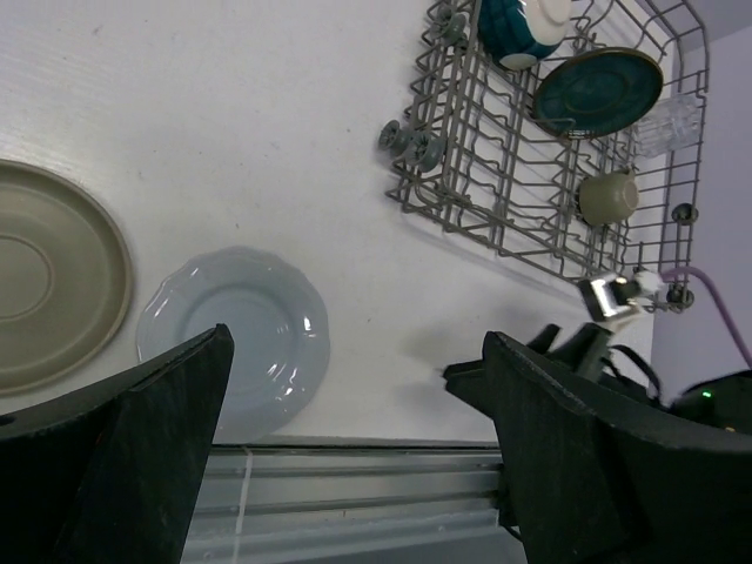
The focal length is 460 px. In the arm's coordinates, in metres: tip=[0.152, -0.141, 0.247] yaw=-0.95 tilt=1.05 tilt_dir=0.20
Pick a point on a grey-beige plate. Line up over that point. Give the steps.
Grey-beige plate: at (66, 273)
Spot straight below the gripper: (185, 316)
Offset right in the picture ≈ -0.076 m
Offset up in the picture ≈ 0.029 m
Picture right, in the arm's axes = (cos(yaw), sin(yaw)) = (cos(-0.95), sin(-0.95)) = (0.582, -0.813)
Picture up, in the arm's axes = (-sin(yaw), cos(yaw)) = (0.813, 0.582)
Move = offset right · picture right + offset up · picture up = -0.076 · (0.582, -0.813) + 0.029 · (0.813, 0.582) = (-0.021, 0.079) m
New position = tip + move = (0.152, -0.141) + (-0.021, 0.079) = (0.131, -0.062) m
Length of the move = √((-0.021)² + 0.079²) = 0.082 m
Already lined up (within 0.02 m)? 0.082 ≥ 0.02, so no
